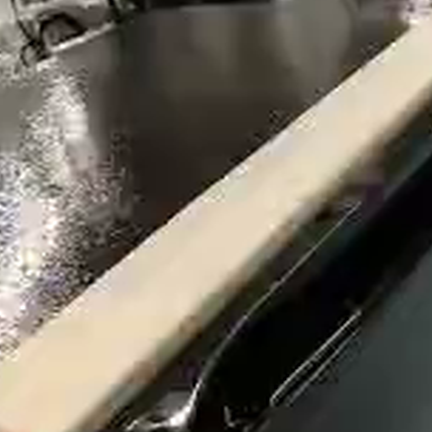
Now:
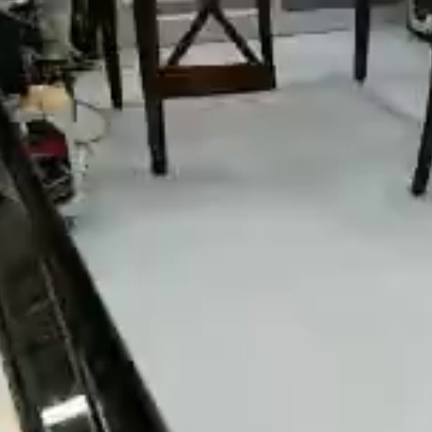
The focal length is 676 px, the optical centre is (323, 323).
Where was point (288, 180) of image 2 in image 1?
out of view
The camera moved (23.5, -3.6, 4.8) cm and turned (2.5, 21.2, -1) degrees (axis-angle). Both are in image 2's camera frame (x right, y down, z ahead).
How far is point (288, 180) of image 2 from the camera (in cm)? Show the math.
In image 1: out of view, so can't triangulate
Depth by eye ~ 219.6 cm
